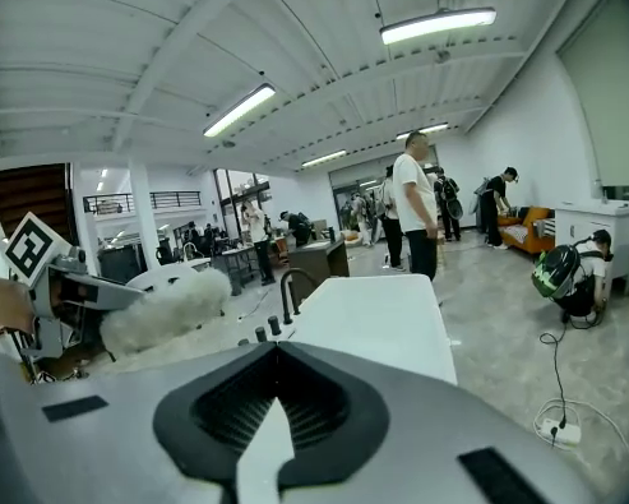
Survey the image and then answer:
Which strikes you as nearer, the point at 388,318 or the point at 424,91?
the point at 388,318

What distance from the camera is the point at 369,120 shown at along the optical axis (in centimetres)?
336.6

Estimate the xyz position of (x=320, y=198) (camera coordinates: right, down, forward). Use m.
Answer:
(0.172, -1.295, 4.604)

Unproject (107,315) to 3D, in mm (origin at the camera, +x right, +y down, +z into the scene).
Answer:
(-233, 78, 141)

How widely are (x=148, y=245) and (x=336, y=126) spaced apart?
3.809m

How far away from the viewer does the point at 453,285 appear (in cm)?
217.5

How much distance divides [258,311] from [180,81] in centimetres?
283.0

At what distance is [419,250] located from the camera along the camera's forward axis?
1.500m

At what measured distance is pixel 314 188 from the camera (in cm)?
455.6

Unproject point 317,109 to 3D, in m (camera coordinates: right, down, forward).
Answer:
(0.109, -2.241, 2.631)

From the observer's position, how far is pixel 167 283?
190mm

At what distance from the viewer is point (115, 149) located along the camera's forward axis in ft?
4.881

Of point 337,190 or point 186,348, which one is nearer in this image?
point 186,348

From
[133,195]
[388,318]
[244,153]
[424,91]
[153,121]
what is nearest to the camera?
[388,318]

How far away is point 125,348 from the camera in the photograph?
0.139 meters

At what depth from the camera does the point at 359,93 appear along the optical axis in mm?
2438

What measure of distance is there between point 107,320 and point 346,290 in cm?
133.2

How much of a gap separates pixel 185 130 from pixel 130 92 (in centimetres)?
104.1

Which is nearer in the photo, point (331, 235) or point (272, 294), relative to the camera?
point (331, 235)

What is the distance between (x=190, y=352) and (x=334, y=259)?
182.3 centimetres

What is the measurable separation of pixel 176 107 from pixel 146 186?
1153 mm

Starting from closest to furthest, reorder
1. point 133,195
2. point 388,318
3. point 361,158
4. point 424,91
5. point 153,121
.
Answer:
1. point 388,318
2. point 153,121
3. point 133,195
4. point 424,91
5. point 361,158

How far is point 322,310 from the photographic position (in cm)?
113.7
